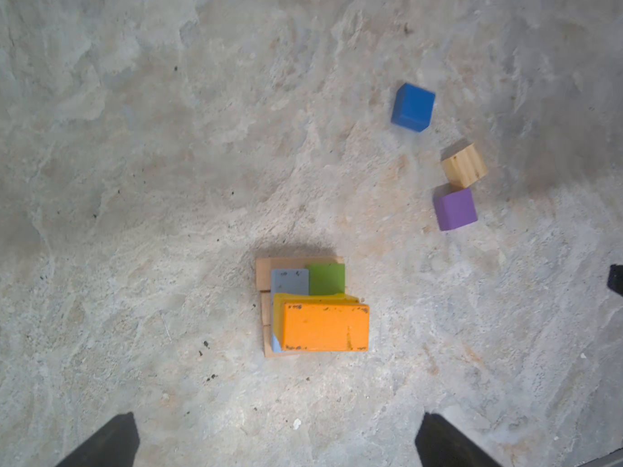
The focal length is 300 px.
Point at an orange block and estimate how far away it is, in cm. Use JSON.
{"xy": [322, 327], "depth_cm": 19.5}
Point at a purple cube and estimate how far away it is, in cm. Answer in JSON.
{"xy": [455, 206], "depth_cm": 27.7}
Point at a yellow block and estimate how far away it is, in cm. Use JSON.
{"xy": [334, 299], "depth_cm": 21.1}
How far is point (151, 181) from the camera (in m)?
0.250
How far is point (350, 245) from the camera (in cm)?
27.7
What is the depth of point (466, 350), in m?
0.295
